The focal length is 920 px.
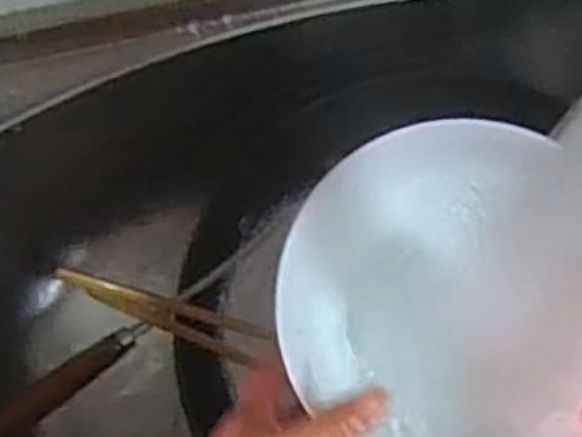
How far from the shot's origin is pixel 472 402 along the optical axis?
1.541 ft

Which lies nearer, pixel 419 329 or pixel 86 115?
pixel 419 329

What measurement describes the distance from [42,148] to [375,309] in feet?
0.91

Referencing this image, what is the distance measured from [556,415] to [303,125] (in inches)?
10.11

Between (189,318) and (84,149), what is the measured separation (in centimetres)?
16.2

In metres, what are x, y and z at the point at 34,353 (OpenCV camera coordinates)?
(-0.173, 0.091, 0.628)

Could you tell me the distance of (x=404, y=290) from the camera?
47.5cm

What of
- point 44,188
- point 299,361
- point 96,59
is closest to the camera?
point 299,361

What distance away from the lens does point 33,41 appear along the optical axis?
1.655 feet

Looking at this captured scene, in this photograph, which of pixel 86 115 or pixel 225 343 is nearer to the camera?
pixel 225 343

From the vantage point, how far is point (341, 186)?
1.530ft

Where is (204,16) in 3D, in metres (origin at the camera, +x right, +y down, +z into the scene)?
(-0.048, -0.112, 0.509)

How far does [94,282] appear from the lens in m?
0.55

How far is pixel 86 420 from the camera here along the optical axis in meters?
0.63

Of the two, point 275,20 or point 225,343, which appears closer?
point 275,20

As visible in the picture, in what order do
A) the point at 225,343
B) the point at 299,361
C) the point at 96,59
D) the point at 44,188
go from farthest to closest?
the point at 44,188, the point at 225,343, the point at 96,59, the point at 299,361

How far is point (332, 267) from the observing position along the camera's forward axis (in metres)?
0.47

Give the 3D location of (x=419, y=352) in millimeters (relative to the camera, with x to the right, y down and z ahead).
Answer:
(67, 69, 477)

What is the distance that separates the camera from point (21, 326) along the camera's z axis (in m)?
0.62

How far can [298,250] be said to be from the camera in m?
0.45

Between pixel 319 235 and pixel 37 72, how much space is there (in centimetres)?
18.3

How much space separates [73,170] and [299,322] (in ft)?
0.89

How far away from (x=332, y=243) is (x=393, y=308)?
0.154 ft
